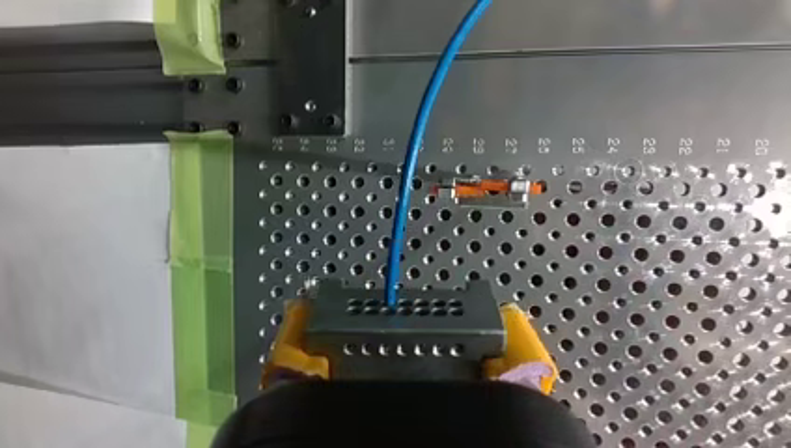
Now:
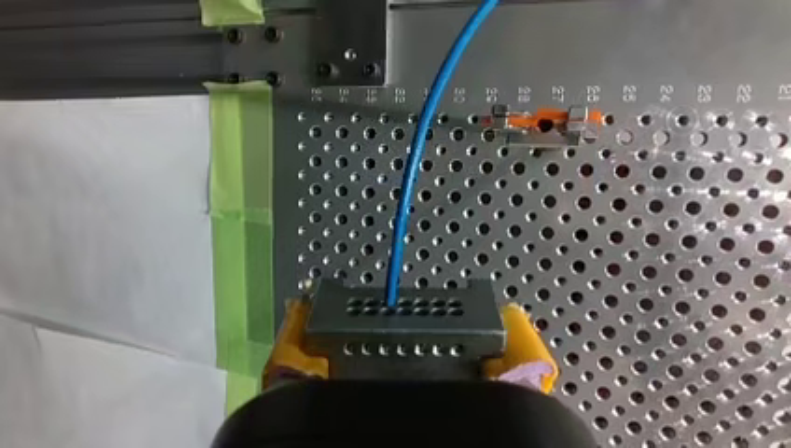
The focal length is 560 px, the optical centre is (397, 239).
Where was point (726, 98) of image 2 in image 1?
[669, 150]
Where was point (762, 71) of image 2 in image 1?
[701, 126]
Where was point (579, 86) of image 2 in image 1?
[531, 138]
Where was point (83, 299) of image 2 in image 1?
[36, 349]
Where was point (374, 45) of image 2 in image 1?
[333, 97]
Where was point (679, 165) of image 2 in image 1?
[627, 213]
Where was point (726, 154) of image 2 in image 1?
[671, 202]
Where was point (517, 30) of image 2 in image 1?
[471, 85]
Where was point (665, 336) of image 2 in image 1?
[619, 379]
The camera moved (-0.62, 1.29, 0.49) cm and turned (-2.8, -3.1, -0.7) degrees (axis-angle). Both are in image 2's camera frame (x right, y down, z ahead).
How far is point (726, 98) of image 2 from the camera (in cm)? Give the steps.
In image 1: (669, 150)
Lens distortion: small
With the camera's turn undone = (669, 150) rotated by (2.8, 3.1, 0.7) degrees = (711, 122)
Shift in y = 122 - 98 = 24 px
Pixels from centre = 122 - 239 = -117 px
Depth = (focal length · move down - pixels from centre · move ahead) / shift = (560 · 1.29 - (-117) · 0.49) / 24 = (722.4 - (-57.33)) / 24 = 779.73 / 24 = 32.5 cm
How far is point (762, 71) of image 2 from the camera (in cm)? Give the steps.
In image 1: (701, 126)
Lens distortion: small
With the camera's turn undone = (701, 126) rotated by (2.8, 3.1, 0.7) degrees = (747, 97)
Shift in y = 97 - 71 = 26 px
Pixels from centre = 97 - 239 = -142 px
Depth = (focal length · move down - pixels from centre · move ahead) / shift = (560 · 1.29 - (-142) · 0.49) / 26 = (722.4 - (-69.58)) / 26 = 791.98 / 26 = 30.5 cm
